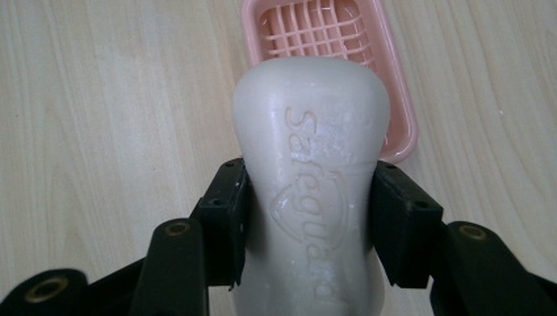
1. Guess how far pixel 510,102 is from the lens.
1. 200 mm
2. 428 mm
1. 200 mm
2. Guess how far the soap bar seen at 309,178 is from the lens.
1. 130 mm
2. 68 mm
2. 68 mm
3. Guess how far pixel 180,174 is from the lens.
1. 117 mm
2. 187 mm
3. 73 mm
2. 187 mm
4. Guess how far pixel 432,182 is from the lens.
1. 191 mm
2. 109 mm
1. 191 mm
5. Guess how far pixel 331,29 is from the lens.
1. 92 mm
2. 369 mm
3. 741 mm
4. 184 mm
4. 184 mm
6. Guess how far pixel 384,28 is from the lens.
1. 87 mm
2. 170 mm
2. 170 mm
